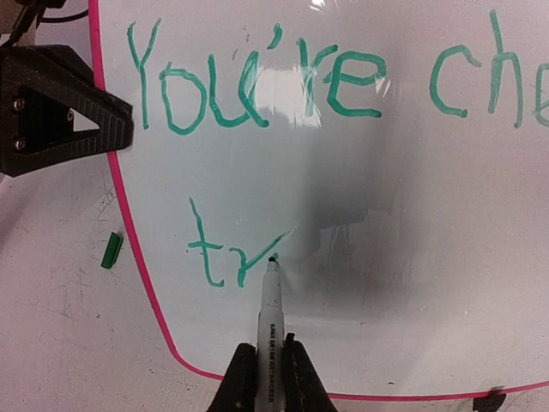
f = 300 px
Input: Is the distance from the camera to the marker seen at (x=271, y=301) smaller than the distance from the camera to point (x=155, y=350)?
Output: yes
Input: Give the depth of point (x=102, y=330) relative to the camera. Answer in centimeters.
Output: Along the camera's viewing axis, point (x=102, y=330) is 25.8 cm out.
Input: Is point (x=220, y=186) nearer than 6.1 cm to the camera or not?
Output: no
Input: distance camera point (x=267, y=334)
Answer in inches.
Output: Relative to the camera, point (x=267, y=334) sits at a depth of 3.7 in.
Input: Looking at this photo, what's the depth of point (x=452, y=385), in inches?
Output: The estimated depth of point (x=452, y=385) from the camera is 6.0 in.
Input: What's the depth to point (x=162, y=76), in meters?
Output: The depth of point (x=162, y=76) is 0.112 m.
